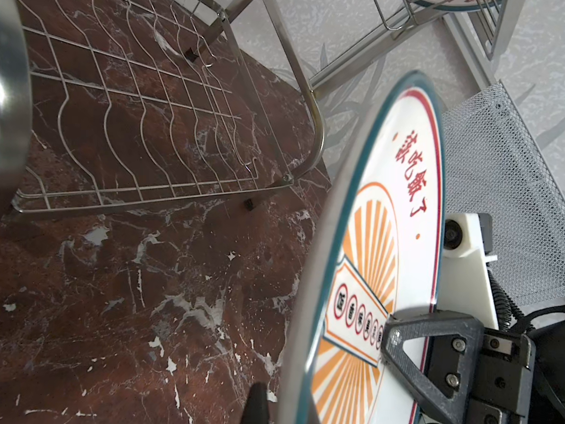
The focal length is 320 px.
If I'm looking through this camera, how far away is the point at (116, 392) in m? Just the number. 0.239
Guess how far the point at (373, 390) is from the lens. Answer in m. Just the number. 0.152
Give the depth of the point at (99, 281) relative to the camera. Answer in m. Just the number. 0.262
